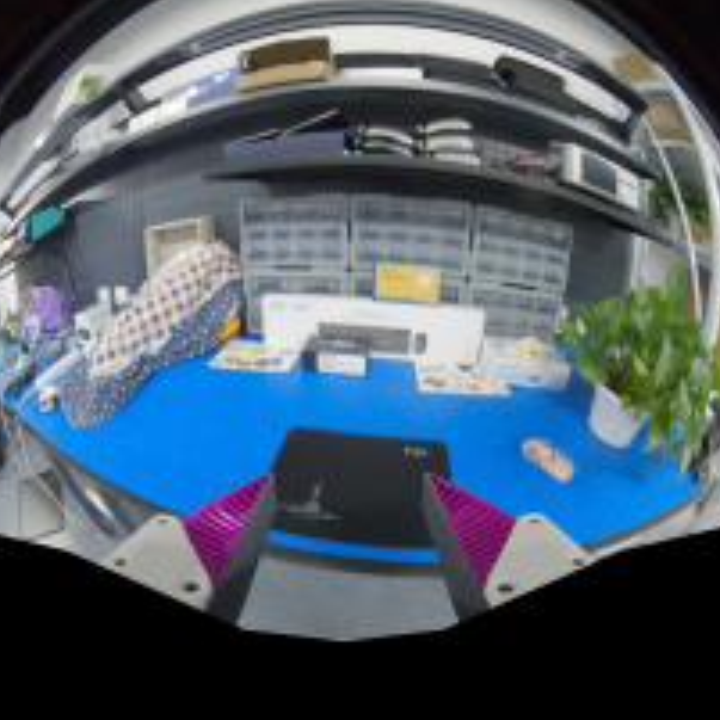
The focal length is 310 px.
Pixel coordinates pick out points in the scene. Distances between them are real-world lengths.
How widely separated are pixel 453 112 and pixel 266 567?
167.8 centimetres

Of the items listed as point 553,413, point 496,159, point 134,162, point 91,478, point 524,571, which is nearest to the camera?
point 524,571

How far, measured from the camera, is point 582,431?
0.50 meters

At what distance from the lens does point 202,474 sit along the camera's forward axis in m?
0.40

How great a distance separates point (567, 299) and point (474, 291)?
0.42m

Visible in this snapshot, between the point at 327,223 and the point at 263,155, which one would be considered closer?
the point at 263,155

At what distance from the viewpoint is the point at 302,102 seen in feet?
2.05

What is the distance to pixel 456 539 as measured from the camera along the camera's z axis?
0.310 feet

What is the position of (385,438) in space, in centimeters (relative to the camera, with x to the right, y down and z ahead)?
(4.2, 12.8, 50.1)

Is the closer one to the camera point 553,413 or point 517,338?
point 553,413

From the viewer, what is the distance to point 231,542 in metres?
0.09

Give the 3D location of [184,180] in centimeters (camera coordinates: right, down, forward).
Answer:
(-60.1, -62.5, 82.7)

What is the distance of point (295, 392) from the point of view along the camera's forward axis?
62.3 cm

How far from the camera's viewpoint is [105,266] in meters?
1.01

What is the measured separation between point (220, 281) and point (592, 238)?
1176 millimetres

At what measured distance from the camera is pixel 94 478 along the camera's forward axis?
0.35m

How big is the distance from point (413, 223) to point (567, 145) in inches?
16.93

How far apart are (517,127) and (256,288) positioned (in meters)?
0.91

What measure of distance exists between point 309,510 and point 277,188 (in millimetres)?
866

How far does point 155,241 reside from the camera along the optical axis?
0.88 metres

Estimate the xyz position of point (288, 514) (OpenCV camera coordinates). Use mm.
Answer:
(-88, 195, 355)

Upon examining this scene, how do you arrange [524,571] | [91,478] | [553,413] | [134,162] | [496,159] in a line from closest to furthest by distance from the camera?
[524,571], [91,478], [553,413], [496,159], [134,162]

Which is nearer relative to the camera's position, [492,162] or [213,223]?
[492,162]
